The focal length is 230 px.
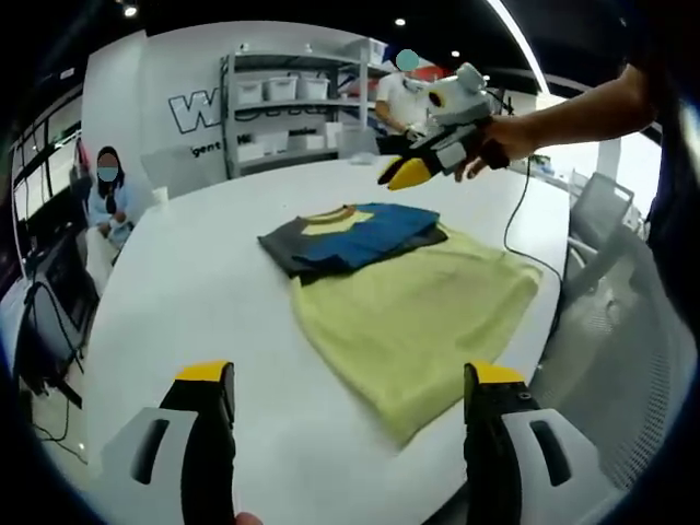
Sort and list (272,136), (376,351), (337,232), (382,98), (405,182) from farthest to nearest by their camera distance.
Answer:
(272,136)
(382,98)
(337,232)
(405,182)
(376,351)

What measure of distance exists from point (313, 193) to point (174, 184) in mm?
846

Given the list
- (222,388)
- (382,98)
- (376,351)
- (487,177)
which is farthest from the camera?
(382,98)

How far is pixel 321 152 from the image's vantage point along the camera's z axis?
228.9 cm

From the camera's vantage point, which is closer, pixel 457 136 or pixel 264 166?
pixel 457 136

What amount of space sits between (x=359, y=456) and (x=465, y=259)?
31.8 centimetres

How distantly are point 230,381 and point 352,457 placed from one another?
11.0 cm

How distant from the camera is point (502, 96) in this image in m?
1.323

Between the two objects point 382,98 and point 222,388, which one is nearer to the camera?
point 222,388

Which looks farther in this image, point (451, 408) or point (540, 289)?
point (540, 289)

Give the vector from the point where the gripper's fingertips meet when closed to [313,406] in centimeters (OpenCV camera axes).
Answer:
(-3.1, 6.8, 3.8)

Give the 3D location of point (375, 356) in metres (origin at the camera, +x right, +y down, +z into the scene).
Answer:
(0.020, 0.087, 0.203)

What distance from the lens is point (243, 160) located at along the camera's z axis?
1816 millimetres

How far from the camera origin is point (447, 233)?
429 mm

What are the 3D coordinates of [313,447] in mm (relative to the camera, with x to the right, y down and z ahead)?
(-31, 139, 131)

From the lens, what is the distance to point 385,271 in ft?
1.048

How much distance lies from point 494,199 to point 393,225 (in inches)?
20.28

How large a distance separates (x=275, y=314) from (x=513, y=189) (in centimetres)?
112.9

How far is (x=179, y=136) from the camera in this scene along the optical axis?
164.3 cm

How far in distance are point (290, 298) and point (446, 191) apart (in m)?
0.638

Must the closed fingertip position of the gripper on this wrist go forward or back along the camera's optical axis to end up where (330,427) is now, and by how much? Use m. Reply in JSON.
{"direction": "forward", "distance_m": 0.023}

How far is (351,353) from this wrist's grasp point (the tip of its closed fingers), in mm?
89

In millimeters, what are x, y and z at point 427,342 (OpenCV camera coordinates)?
(72, 80, 214)

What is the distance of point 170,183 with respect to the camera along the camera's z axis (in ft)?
2.746

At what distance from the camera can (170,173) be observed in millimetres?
843

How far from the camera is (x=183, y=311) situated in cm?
24.3

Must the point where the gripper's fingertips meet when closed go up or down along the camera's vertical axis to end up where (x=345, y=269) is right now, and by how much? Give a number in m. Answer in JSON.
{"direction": "up", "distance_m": 0.041}
